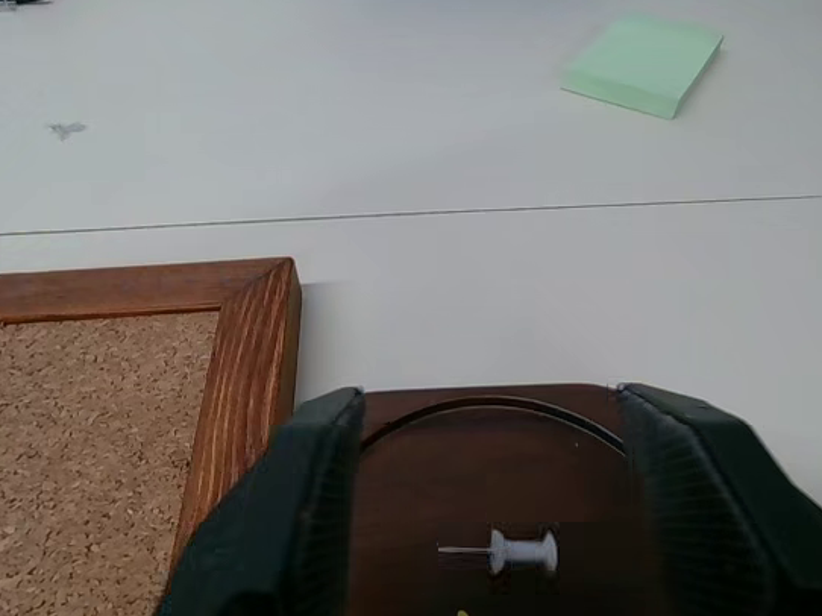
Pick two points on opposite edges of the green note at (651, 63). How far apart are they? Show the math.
Physical size ≈ 5.2 cm
Edges: (590, 46), (698, 76)
Size in the image = √((698 − 590)² + (76 − 46)²) = 112 px
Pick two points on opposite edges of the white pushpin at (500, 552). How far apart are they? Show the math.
Physical size ≈ 2.5 cm
Edges: (440, 552), (557, 552)
Size in the image = 557 − 440 = 117 px
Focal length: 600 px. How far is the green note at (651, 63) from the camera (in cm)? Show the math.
Distance = focal length × physical size ÷ size in the image = 600 × 5.2 ÷ 112 = 27.9 cm
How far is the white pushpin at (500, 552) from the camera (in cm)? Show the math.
Distance = focal length × physical size ÷ size in the image = 600 × 2.5 ÷ 117 = 12.8 cm
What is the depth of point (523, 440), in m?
0.143
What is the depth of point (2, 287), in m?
0.170
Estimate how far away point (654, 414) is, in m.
0.086
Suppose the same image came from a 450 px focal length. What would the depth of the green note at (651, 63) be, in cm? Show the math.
Distance = focal length × physical size ÷ size in the image = 450 × 5.2 ÷ 112 = 20.9 cm
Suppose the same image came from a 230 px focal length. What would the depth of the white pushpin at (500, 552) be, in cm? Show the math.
Distance = focal length × physical size ÷ size in the image = 230 × 2.5 ÷ 117 = 4.9 cm
